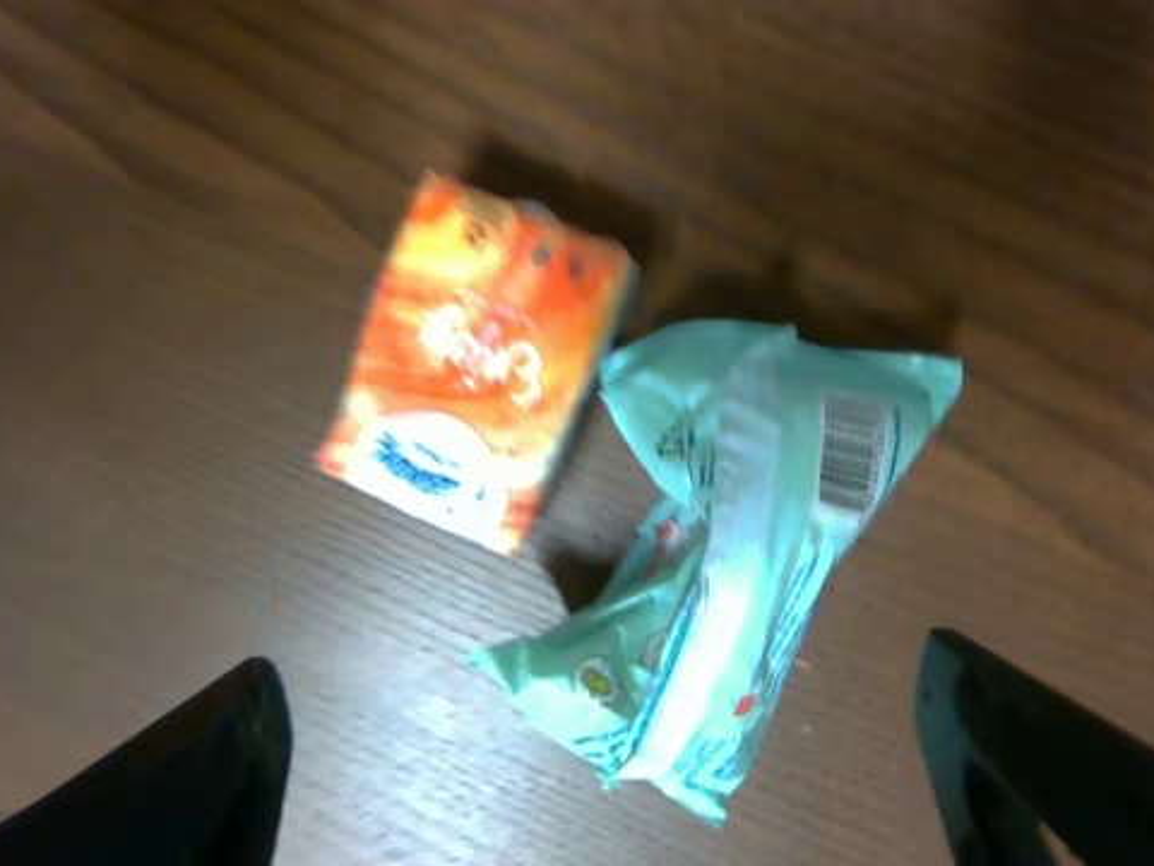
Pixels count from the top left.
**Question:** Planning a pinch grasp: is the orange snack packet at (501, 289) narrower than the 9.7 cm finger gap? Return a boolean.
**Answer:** true

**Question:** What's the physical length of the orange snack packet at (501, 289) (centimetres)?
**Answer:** I make the orange snack packet at (501, 289) about 7.4 cm.

